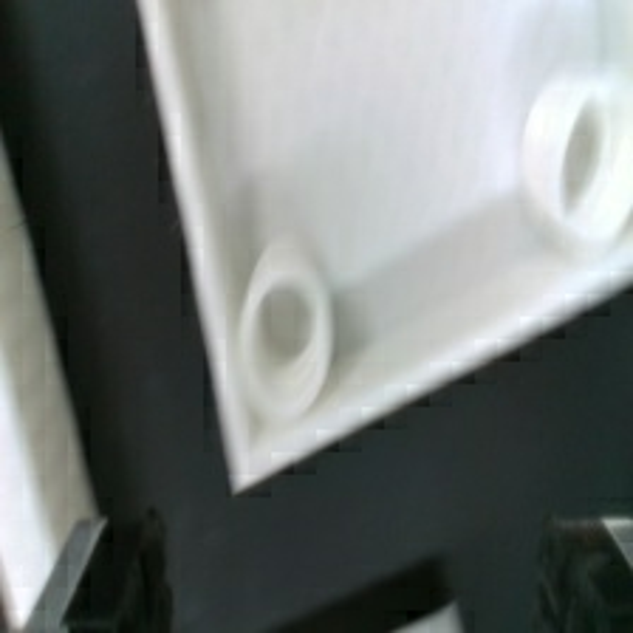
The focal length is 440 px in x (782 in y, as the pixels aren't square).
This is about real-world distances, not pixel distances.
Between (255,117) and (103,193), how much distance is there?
0.199 feet

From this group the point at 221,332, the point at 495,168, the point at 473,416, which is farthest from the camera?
the point at 473,416

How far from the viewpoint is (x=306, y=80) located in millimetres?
166

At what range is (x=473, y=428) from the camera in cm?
19.6

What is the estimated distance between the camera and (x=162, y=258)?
0.18m

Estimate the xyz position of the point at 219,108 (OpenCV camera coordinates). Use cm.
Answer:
(-3.8, -4.2, 16.5)

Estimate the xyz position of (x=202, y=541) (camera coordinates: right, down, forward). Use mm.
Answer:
(-53, 57, 198)

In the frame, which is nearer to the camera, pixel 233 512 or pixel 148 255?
pixel 148 255

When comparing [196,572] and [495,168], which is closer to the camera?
[495,168]

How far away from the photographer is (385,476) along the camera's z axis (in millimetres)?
198

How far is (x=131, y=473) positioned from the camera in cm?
19.0

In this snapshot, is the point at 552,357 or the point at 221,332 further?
the point at 552,357

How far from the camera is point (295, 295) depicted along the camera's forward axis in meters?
0.18

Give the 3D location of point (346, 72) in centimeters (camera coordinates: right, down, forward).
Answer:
(0.9, -5.0, 16.6)

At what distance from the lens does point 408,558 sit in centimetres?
20.6

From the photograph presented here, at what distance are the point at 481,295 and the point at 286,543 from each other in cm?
10.3

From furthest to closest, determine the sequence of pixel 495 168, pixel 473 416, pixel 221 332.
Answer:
pixel 473 416
pixel 495 168
pixel 221 332

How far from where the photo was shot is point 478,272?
18.0cm

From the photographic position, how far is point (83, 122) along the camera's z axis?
16.6 cm

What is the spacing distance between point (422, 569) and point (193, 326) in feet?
0.40

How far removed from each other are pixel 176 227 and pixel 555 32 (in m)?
0.15

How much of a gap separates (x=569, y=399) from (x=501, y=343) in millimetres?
64

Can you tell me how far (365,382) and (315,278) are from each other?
0.096 feet
